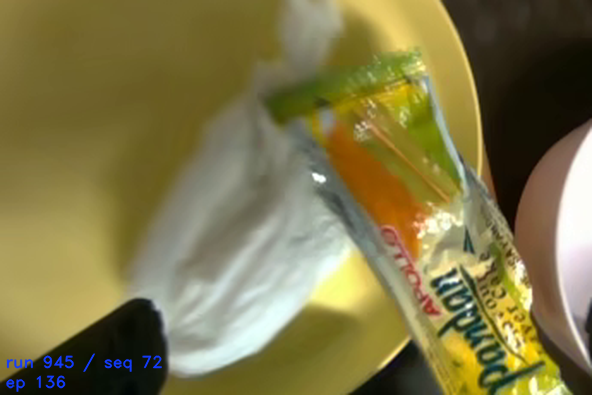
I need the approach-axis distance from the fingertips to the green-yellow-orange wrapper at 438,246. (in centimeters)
7.1 cm

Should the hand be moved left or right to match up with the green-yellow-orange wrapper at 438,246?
right

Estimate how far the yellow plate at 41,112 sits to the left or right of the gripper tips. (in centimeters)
10.6 cm left

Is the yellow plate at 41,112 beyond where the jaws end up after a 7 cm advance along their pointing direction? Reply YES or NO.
YES

